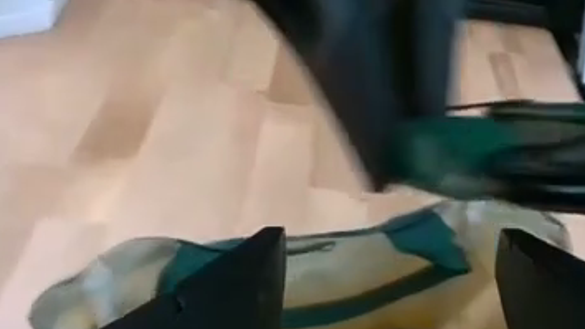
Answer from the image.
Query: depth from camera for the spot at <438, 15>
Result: 0.131 metres
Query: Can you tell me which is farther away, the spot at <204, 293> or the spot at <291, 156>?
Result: the spot at <291, 156>
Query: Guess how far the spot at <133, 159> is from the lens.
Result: 0.452 metres
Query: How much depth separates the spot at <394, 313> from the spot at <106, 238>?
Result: 0.129 metres
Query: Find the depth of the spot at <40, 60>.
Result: 0.531 metres
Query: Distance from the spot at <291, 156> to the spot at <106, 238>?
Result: 0.162 metres
